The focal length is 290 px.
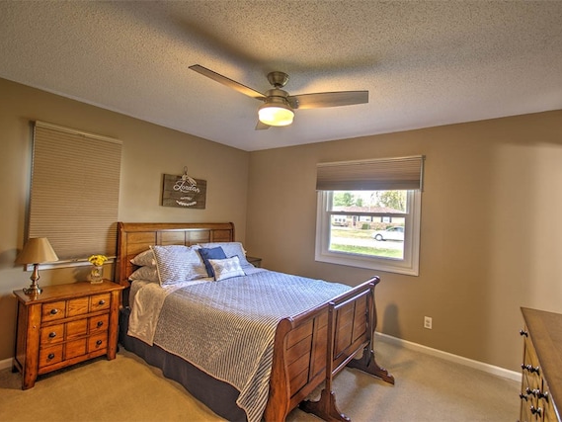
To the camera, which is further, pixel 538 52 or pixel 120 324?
pixel 120 324

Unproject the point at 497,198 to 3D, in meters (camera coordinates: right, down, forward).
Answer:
(2.05, -0.12, 2.62)

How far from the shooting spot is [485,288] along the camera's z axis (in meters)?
2.66

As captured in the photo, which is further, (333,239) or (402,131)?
(333,239)

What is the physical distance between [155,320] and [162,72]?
79.8 inches

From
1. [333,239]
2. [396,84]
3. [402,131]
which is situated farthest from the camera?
[333,239]

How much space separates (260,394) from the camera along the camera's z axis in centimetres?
170

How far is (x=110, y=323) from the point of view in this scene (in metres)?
2.67

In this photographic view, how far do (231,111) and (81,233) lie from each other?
1.87 m

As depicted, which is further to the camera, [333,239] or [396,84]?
[333,239]

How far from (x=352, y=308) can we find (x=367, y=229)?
1.35 meters

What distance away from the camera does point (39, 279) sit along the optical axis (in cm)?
257

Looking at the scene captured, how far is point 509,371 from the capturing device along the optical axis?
99.4 inches

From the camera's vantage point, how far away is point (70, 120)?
109 inches

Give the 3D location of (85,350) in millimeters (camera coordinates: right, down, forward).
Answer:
(-1681, 1201, 2530)

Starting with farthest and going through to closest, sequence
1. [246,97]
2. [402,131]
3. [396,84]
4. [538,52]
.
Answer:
1. [402,131]
2. [246,97]
3. [396,84]
4. [538,52]

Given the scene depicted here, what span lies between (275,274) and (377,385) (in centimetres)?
148

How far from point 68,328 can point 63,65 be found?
2.05 metres

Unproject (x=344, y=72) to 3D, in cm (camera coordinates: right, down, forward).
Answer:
(45, -97, 198)

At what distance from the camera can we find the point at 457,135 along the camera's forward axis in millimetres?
2850

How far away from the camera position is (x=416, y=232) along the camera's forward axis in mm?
3074

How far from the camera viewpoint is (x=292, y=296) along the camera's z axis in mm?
2455

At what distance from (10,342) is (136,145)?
2090 mm
